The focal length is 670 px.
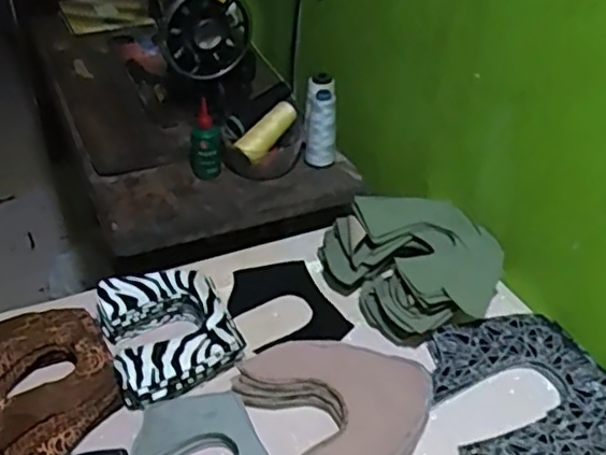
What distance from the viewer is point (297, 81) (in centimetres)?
112.1

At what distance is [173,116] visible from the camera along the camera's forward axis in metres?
1.082

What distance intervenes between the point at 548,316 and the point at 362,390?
248mm

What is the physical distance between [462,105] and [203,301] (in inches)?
15.60

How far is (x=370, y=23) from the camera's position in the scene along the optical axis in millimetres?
976

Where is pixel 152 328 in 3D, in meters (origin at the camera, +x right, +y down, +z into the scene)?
(-0.172, 0.115, 0.741)

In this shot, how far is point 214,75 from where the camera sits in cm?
102.7

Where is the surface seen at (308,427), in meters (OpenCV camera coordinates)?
(0.005, 0.190, 0.625)

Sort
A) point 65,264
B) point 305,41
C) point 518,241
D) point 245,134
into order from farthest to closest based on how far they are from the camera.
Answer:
point 65,264 → point 305,41 → point 245,134 → point 518,241

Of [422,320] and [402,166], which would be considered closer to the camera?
[422,320]

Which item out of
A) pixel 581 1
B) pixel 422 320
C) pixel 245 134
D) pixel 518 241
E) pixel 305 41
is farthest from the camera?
pixel 305 41

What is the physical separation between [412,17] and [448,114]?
0.462 ft

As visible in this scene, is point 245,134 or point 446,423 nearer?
point 446,423

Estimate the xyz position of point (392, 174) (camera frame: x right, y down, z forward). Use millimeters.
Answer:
(126, -74, 979)

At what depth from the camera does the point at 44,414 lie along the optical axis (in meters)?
0.618

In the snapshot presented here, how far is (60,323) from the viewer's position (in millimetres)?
704

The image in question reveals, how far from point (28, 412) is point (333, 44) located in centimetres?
70.2

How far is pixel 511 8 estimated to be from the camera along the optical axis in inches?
28.54

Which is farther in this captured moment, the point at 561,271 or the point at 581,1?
the point at 561,271

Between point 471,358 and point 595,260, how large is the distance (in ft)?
0.508

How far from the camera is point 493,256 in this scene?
77.4 centimetres

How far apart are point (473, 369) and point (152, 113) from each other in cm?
65.3

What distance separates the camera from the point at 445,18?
84.2 cm
